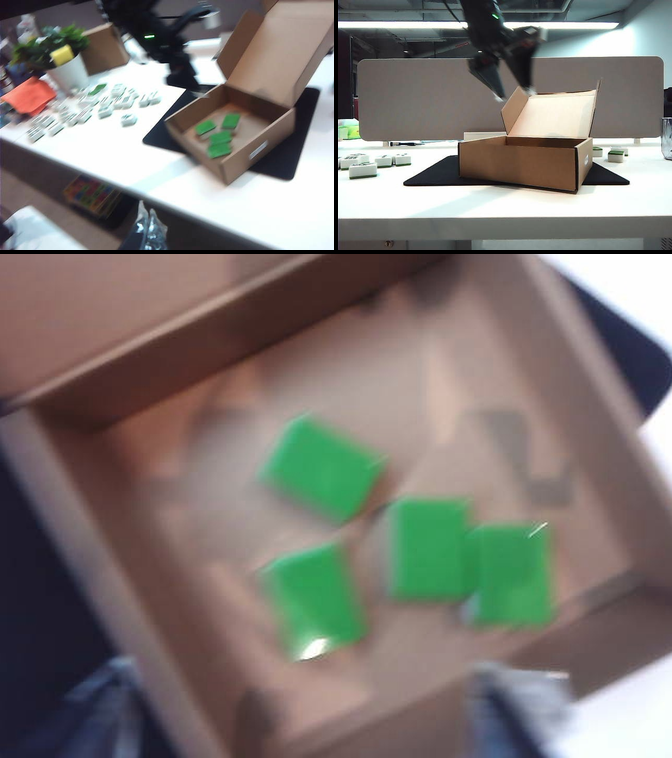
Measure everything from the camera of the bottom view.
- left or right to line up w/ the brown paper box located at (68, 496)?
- Pretty sure it's left.
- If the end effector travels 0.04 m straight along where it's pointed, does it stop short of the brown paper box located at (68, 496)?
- yes
